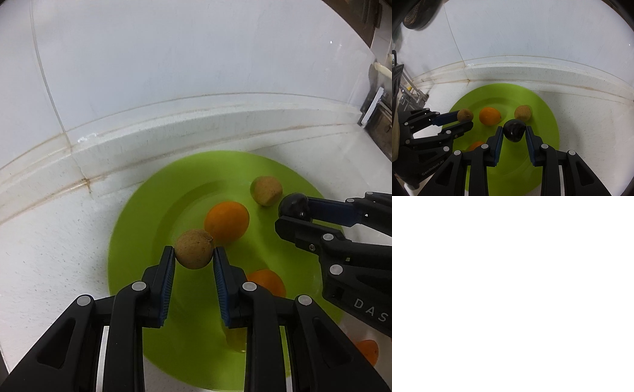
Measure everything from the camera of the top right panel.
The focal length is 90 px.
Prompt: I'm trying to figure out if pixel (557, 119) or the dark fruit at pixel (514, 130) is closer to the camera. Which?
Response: The dark fruit at pixel (514, 130)

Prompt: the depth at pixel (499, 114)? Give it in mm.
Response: 150 mm

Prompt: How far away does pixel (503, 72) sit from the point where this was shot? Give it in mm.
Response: 211 mm

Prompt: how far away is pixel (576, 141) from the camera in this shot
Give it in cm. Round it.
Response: 13 cm

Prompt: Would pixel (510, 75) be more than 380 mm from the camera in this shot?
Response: Nope

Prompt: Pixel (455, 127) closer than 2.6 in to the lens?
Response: Nope

